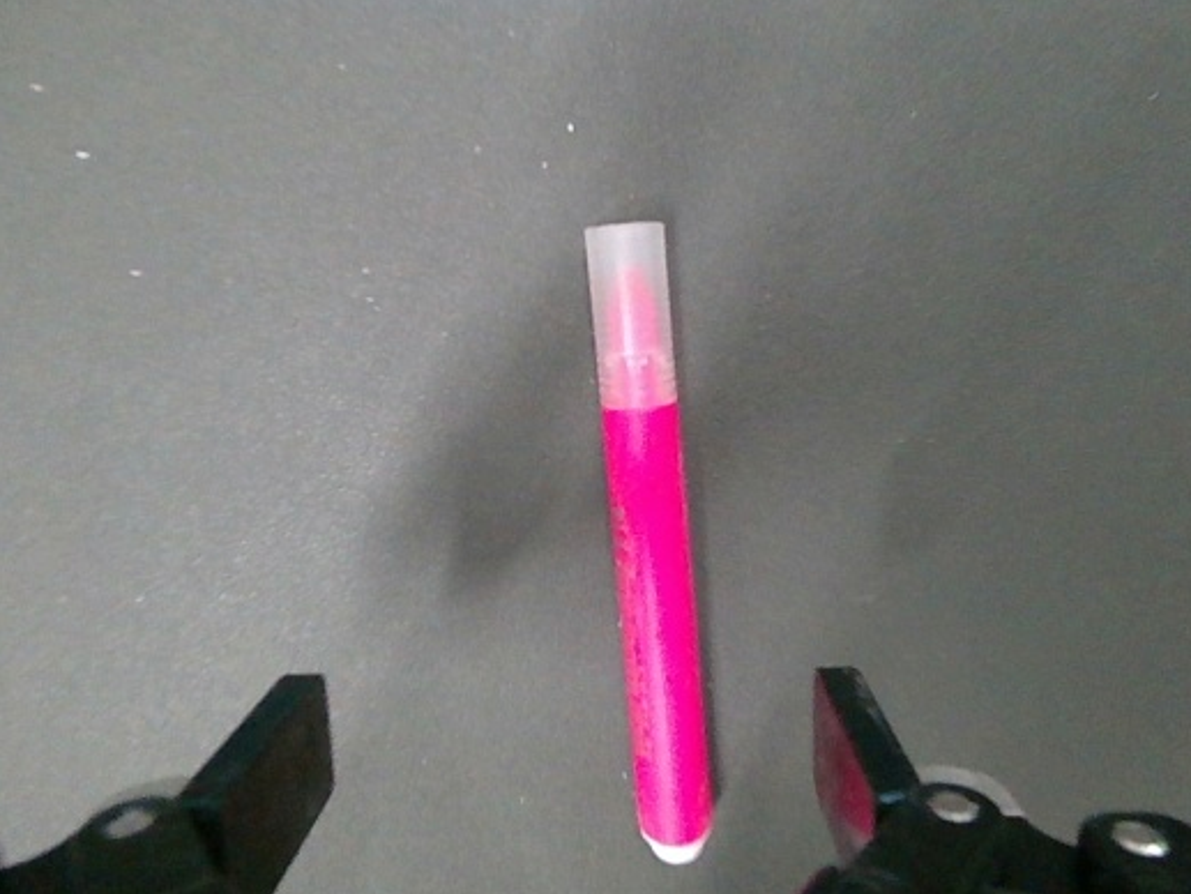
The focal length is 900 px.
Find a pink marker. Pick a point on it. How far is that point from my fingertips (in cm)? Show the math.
Where the fingertips would meet: pixel (575, 734), depth ≈ 16.4 cm
Pink marker: pixel (627, 254), depth ≈ 17.6 cm
Forward = object depth - fingertip depth = 17.6 - 16.4 = 1.2 cm
Right of the fingertips ≈ 1.0 cm
Down from the fingertips ≈ -9.0 cm
Straight-line distance = √(forward² + right² + down²) = √(1.2² + 1.0² + (-9.0)²) = 9.1 cm
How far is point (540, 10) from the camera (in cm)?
17.7
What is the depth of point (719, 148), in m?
0.182
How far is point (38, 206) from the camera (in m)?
0.180
